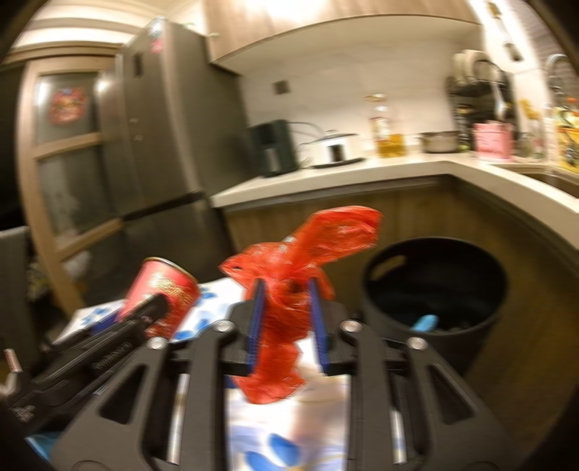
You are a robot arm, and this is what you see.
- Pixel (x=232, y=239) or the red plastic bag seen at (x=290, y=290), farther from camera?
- Pixel (x=232, y=239) is the more distant one.
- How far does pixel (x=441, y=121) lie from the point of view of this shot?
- Maybe 0.951 m.
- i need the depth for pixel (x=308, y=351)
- That's 0.277 m.
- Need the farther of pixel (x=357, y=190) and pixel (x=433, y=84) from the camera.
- The farther one is pixel (x=433, y=84).
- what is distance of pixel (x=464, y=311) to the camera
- About 0.279 m.
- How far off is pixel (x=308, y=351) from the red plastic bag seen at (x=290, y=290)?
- 0.211 m
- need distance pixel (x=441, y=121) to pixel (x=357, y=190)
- My estimate is 0.858 m.
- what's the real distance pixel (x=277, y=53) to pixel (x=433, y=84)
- Straight line: 0.949 m.
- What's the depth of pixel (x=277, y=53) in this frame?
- I'd say 0.969 m.
